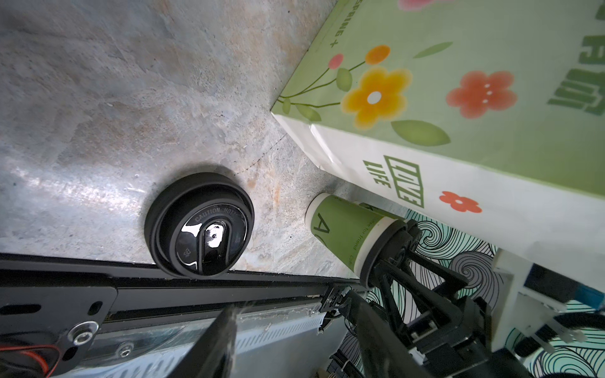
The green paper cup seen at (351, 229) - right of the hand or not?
yes
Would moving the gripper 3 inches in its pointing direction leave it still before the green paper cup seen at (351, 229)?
yes
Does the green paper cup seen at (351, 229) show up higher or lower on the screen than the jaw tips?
higher
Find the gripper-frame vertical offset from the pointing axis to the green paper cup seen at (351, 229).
2.5 inches down
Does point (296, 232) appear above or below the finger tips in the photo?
above
